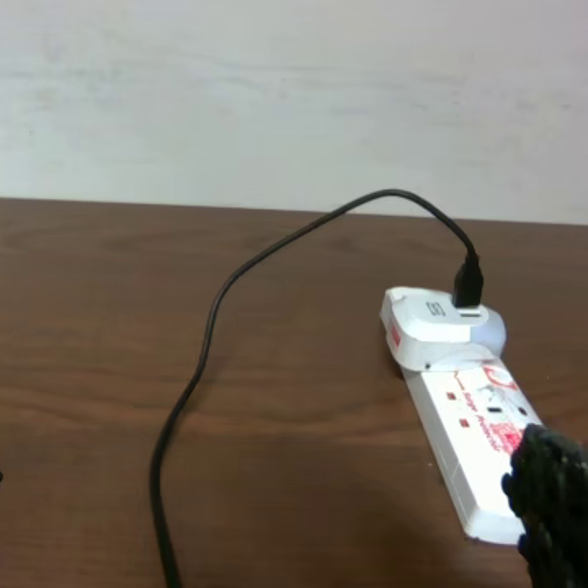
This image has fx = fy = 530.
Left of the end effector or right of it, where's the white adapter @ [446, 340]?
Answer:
The white adapter @ [446, 340]? right.
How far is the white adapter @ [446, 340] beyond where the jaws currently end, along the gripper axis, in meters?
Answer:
Roughly 0.212 meters ahead of the tips.
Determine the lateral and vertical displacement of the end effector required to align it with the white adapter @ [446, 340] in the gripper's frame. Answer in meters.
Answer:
The gripper should go 0.129 meters right and 0.091 meters down.
